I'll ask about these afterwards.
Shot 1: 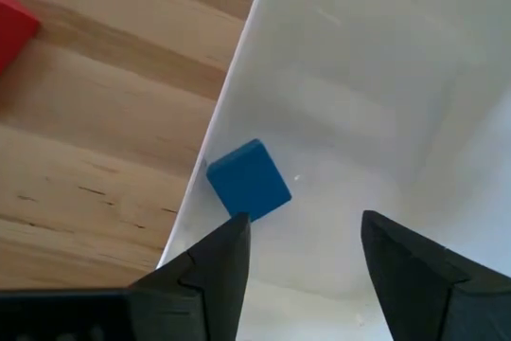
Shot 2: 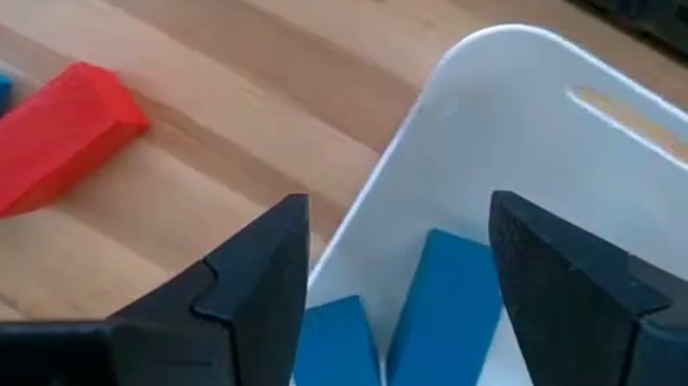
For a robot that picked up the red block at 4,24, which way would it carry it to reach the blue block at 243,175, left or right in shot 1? right
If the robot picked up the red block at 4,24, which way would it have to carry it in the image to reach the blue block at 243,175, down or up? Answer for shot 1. down
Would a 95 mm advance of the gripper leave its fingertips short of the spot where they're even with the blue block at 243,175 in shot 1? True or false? false
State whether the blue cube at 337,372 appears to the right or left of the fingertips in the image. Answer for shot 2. left
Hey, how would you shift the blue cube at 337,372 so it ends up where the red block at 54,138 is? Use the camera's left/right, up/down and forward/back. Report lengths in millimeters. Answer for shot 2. left 107 mm / up 87 mm / forward 3 mm
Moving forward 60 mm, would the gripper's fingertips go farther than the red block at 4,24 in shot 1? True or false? true
